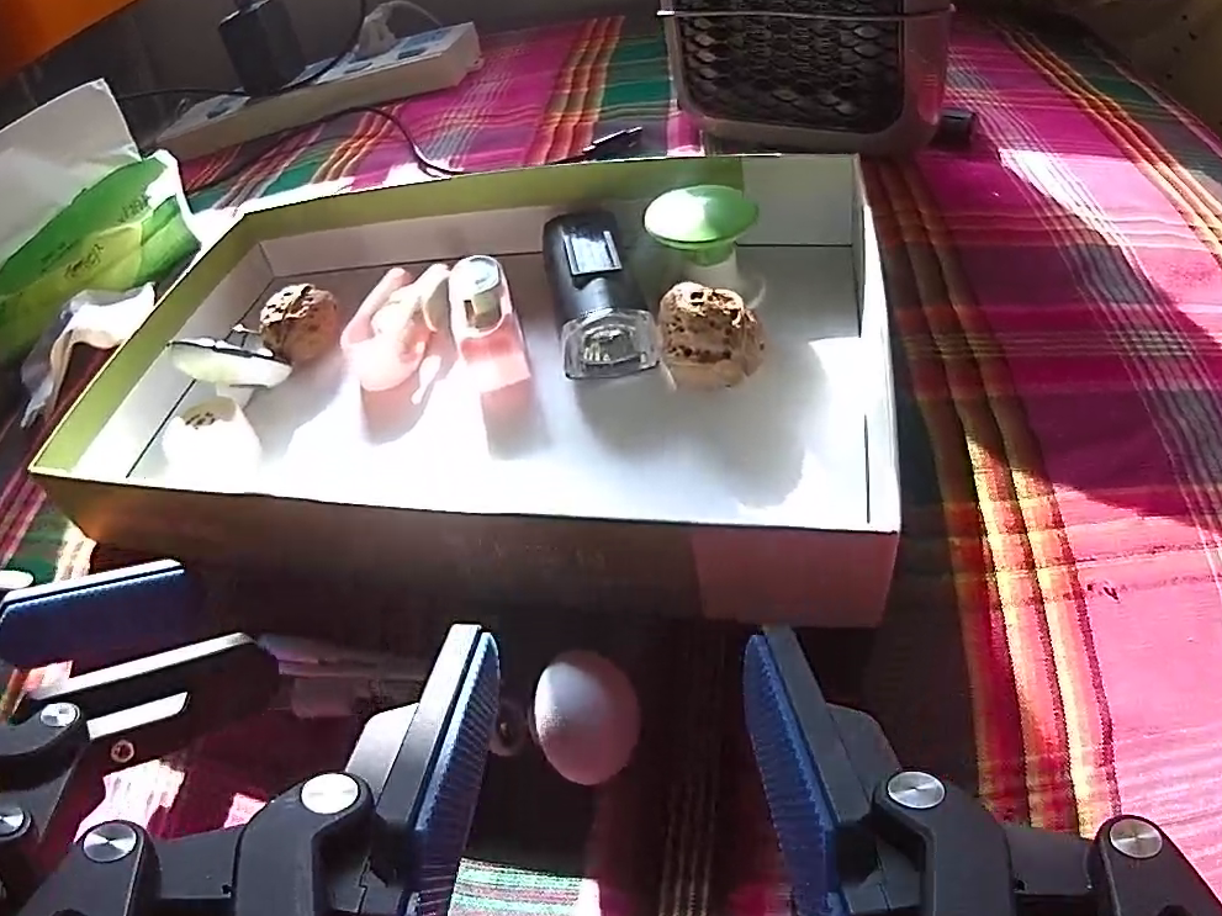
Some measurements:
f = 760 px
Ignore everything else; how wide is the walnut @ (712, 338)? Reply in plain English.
Close to 1.0 in.

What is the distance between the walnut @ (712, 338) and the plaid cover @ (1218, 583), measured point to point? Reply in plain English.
roughly 5.6 in

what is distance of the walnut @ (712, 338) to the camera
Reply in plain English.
Close to 7.3 in.

